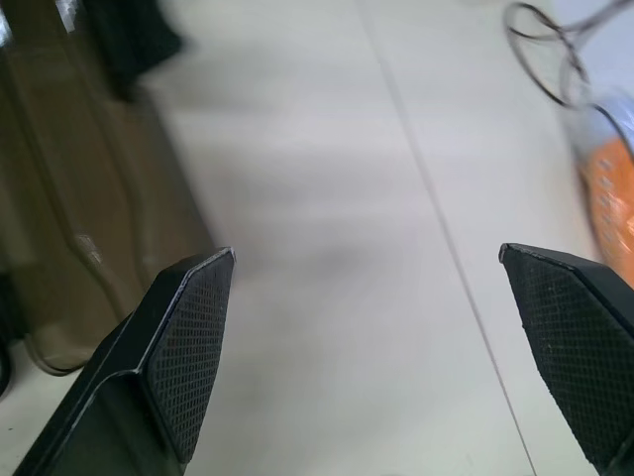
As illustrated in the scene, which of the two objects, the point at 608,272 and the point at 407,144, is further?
the point at 407,144

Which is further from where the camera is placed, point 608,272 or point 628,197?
point 628,197

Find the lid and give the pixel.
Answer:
(59, 219)

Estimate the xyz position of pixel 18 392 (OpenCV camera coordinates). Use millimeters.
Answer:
(-117, 61, 153)

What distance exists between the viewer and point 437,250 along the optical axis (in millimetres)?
306

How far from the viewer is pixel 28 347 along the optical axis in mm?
158

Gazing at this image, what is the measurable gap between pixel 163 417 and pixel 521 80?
56.3cm

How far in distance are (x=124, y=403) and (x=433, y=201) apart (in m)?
0.303

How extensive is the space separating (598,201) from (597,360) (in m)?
0.388

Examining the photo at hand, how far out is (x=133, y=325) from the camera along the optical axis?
6.4cm

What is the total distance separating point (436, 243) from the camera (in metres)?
0.309

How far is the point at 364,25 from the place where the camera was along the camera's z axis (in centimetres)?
36.5

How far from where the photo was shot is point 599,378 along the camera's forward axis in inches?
2.60

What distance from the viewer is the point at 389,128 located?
13.02 inches

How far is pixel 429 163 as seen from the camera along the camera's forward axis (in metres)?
0.342

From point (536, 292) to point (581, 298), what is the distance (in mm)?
16

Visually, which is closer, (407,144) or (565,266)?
(565,266)

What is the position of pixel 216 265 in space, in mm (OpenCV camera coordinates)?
(-22, 6, 92)
